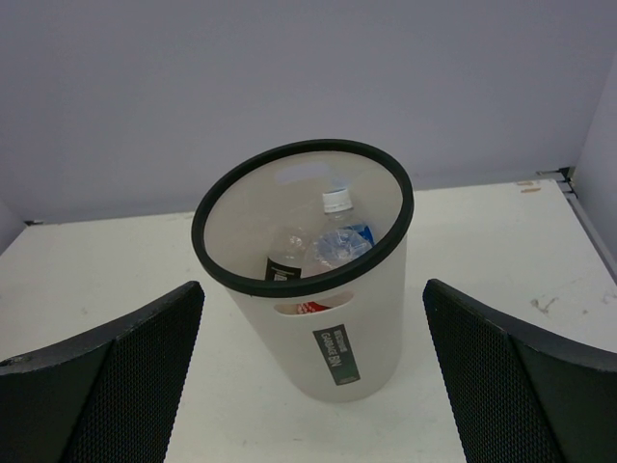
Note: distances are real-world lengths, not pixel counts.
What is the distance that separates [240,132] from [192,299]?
0.578m

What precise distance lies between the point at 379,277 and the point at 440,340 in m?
0.158

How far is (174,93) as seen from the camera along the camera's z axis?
627 mm

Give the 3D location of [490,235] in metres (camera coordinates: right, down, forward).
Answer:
(0.268, -0.003, 0.581)

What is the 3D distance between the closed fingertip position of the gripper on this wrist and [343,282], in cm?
11.8

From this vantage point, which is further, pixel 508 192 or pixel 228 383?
pixel 508 192

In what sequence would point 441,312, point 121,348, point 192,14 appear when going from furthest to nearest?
point 192,14 → point 441,312 → point 121,348

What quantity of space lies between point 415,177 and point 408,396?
40.9cm

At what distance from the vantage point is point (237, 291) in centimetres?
28.3

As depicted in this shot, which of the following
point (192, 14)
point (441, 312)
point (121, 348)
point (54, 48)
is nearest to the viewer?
point (121, 348)

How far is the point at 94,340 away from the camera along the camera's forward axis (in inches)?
3.47

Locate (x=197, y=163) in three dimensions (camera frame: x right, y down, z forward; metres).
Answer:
(-0.229, -0.142, 0.727)

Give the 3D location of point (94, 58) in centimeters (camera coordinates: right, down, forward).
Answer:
(-35.3, -28.6, 59.8)

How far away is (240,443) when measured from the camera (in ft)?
1.421

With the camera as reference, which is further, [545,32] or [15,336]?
[15,336]

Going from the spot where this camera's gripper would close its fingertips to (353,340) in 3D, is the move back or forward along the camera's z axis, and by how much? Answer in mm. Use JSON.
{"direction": "forward", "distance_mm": 188}

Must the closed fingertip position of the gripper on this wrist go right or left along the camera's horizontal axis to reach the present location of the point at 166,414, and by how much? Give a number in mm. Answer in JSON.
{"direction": "left", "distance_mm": 44}

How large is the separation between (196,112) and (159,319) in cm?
61.1

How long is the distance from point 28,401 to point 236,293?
23.2 cm

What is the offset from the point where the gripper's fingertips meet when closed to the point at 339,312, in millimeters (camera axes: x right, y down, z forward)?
(20, 41, 150)

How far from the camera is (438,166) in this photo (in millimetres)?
686

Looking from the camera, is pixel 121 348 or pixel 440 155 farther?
pixel 440 155

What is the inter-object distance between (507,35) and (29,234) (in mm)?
1000

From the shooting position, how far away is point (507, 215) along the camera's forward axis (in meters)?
0.604

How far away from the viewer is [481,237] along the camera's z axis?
58.1 centimetres

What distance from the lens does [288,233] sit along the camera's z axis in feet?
1.437

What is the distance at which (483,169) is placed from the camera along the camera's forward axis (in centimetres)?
68.2
